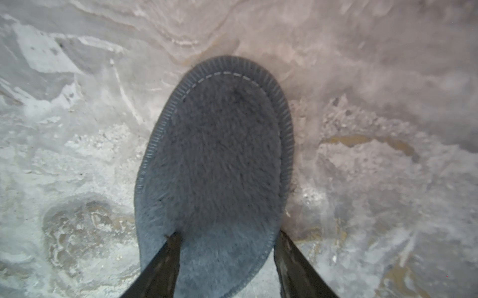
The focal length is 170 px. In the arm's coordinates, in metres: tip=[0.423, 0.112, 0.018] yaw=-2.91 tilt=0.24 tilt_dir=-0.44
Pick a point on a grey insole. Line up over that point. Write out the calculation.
Grey insole: pixel (213, 181)
Spot straight below the gripper: (230, 242)
Offset right in the image: about -0.009 m
Offset up in the image: about 0.036 m
Image right, in the arm's axes = (cos(yaw), sin(yaw)) = (cos(-2.91), sin(-2.91)) = (-0.973, -0.230)
Image up, in the arm's axes = (-sin(yaw), cos(yaw)) = (0.230, -0.973)
Move = offset right * image right + offset up * image up = -0.009 * (-0.973, -0.230) + 0.036 * (0.230, -0.973) = (0.017, -0.033) m
New position = tip + move = (0.423, 0.112) + (0.017, -0.033) = (0.440, 0.079) m
Distance to move = sqrt(0.017^2 + (-0.033)^2) = 0.037 m
Lined up to begin with (within 0.02 m)? 0.037 >= 0.02, so no
